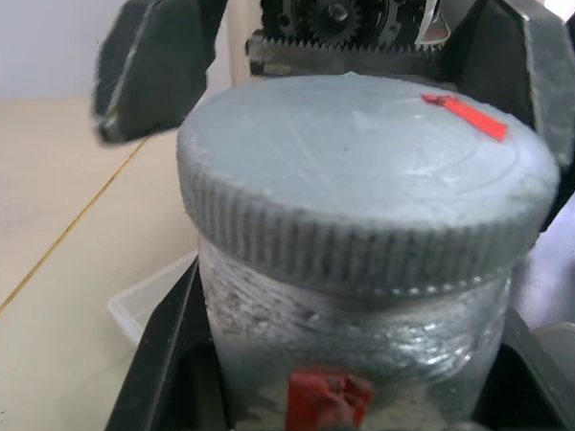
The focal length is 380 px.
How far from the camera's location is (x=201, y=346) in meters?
0.061

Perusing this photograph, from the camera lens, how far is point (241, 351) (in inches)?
2.27

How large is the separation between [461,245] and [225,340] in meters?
0.037

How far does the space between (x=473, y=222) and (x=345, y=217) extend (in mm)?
17

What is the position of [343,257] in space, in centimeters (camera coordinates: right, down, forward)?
(0.8, 0.6, 5.1)

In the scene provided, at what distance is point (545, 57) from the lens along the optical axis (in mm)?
63

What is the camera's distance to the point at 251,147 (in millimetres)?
60

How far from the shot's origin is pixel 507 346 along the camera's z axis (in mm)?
62

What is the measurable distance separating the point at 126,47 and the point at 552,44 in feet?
0.241

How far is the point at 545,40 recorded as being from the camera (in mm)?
64

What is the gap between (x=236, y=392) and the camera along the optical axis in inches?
2.40

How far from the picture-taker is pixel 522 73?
65mm

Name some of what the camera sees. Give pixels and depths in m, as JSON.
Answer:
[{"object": "jar", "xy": [359, 346], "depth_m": 0.056}]

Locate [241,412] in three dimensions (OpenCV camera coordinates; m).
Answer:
(-0.007, 0.032, 0.062)

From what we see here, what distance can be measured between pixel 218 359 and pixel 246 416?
0.010 m
